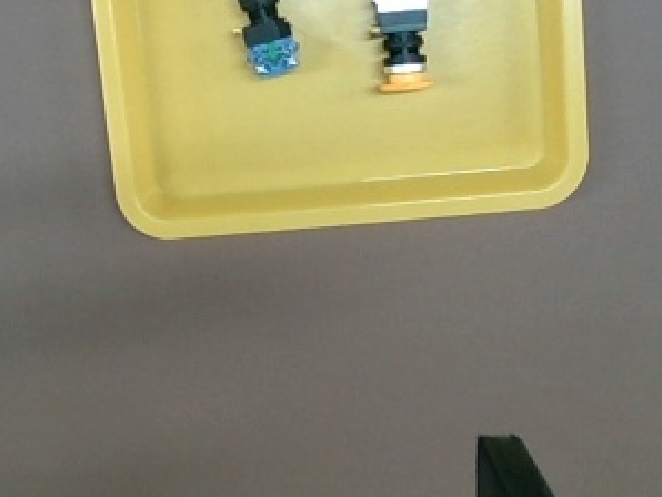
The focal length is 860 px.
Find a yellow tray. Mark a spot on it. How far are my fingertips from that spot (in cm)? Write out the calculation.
Where the fingertips would meet: pixel (224, 453), depth: about 16.4 cm
Yellow tray: pixel (540, 29), depth: about 60.7 cm
Forward = object depth - fingertip depth = 60.7 - 16.4 = 44.3 cm
Right of the fingertips: about 19.5 cm
Down from the fingertips: about -13.8 cm
Straight-line distance = sqrt(forward^2 + right^2 + down^2) = sqrt(44.3^2 + 19.5^2 + (-13.8)^2) = 50.3 cm
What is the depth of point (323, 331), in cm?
65.0
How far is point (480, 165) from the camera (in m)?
0.626
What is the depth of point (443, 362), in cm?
64.8
